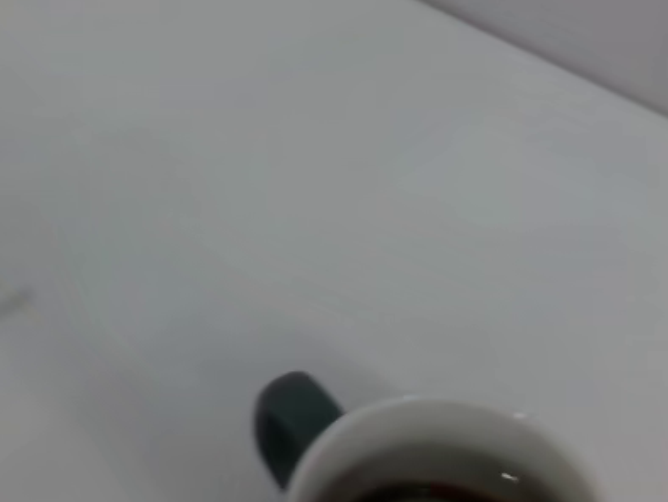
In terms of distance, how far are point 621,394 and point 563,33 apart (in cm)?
17.5

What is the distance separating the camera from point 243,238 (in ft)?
1.371

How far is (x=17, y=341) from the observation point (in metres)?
0.385

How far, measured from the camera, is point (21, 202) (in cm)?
43.1

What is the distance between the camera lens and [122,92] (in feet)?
1.563

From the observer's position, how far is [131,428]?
1.188ft

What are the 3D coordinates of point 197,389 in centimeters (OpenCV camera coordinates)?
(-4.9, 5.0, 37.3)

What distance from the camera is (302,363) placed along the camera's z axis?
38.0 centimetres

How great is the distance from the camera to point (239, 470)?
35.2 centimetres

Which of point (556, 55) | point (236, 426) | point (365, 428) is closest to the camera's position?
point (365, 428)

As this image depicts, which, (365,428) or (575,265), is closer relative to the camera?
(365,428)

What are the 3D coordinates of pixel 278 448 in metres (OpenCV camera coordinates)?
(-0.018, 0.064, 0.340)

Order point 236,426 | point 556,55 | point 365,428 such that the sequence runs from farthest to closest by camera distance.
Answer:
point 556,55, point 236,426, point 365,428

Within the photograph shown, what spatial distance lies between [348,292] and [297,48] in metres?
0.151

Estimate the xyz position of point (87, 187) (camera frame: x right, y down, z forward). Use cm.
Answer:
(-10.6, -2.7, 43.6)

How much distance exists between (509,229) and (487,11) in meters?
0.126

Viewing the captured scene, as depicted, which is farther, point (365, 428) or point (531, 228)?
point (531, 228)

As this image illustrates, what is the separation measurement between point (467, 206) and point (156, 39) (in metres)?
0.182

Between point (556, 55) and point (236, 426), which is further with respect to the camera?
point (556, 55)

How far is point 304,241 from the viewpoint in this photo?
41.7 centimetres

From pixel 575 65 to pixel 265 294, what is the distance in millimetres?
188

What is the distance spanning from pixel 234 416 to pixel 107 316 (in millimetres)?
67

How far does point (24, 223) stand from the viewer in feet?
1.390
